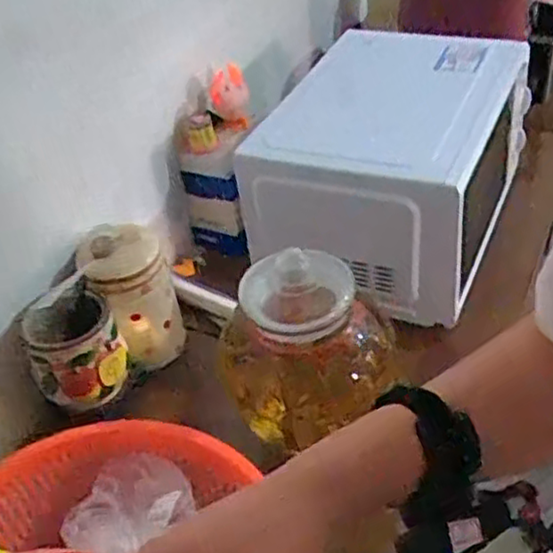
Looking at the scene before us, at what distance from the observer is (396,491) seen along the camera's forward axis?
0.401 m

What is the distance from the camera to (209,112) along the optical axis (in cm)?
115.0

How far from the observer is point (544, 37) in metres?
1.378

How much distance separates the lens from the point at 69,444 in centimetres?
75.0

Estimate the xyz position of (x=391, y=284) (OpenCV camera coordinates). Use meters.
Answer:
(0.165, 0.012, 1.000)

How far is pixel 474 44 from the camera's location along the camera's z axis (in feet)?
3.767

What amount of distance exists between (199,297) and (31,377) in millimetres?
343

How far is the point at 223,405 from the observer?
3.662ft

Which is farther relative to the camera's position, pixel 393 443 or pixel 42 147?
pixel 42 147

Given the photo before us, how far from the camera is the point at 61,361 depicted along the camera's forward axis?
2.777 ft

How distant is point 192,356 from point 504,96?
613mm

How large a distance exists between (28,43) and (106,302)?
35.2 cm

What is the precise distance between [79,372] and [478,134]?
611mm

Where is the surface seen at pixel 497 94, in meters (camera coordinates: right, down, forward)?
(0.329, -0.270, 1.040)

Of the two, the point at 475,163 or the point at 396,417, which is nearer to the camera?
the point at 396,417

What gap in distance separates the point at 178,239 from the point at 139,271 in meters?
0.223

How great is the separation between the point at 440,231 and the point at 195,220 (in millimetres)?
426

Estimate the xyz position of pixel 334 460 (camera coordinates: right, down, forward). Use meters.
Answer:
(0.033, 0.104, 0.393)

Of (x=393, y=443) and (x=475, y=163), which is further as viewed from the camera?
(x=475, y=163)

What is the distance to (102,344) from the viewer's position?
0.872 metres

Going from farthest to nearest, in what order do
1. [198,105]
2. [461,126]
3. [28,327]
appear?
[198,105] > [461,126] > [28,327]

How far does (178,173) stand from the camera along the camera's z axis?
1.132 m

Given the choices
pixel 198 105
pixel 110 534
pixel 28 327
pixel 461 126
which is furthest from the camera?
pixel 198 105
